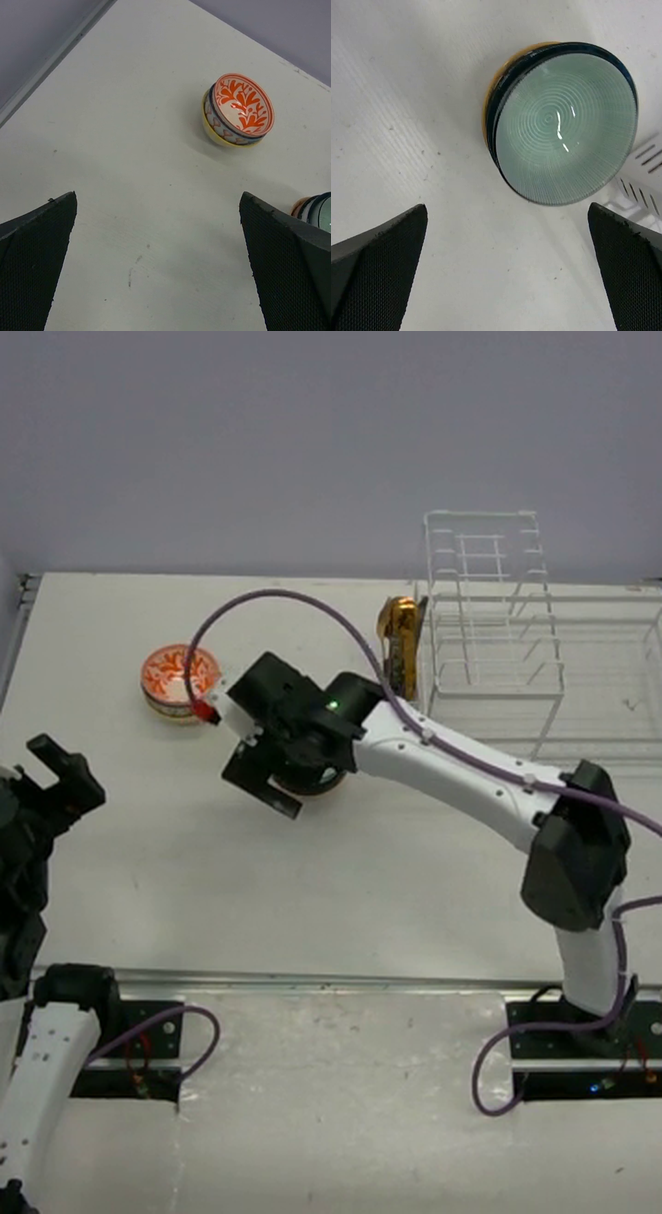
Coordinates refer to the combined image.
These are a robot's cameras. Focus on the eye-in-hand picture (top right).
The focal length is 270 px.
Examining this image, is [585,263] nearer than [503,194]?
No

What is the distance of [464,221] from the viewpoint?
0.308m

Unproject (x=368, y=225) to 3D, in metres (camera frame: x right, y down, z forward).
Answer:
(-0.133, 0.062, 0.287)

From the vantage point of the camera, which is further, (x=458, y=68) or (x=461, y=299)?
(x=461, y=299)

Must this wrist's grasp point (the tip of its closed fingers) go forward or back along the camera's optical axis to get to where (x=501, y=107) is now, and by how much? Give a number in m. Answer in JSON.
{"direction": "forward", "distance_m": 0.032}

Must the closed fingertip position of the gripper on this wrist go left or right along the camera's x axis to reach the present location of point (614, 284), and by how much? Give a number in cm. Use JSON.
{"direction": "right", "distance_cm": 4.2}

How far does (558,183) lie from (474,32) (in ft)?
0.506

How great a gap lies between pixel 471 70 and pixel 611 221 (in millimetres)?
197

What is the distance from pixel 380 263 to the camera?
95 mm

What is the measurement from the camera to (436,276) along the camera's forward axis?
1.065 ft

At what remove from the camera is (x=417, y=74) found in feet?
0.816

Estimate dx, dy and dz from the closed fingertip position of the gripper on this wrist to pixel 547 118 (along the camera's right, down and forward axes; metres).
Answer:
(0.039, -0.061, 0.089)

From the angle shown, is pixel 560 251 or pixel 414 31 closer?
pixel 414 31

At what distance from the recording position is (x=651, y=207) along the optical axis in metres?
0.271

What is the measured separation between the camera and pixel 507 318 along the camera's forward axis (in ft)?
1.222

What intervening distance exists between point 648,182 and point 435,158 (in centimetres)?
21.3

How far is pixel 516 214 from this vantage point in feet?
1.046

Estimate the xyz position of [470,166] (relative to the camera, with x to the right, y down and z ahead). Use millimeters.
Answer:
(-27, 1, 288)

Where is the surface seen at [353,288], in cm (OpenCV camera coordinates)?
(-4.1, 3.5, 7.9)

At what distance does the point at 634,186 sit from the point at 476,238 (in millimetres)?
185

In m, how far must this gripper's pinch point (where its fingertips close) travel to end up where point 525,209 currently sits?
0.175

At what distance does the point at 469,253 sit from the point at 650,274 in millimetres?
267

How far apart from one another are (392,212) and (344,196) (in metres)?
0.047

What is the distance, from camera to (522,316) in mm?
378

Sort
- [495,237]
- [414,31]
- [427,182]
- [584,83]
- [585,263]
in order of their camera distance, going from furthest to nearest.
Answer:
[585,263]
[495,237]
[427,182]
[414,31]
[584,83]

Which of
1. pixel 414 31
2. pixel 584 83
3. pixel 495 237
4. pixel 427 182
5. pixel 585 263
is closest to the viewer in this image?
pixel 584 83

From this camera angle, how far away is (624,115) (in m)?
0.203
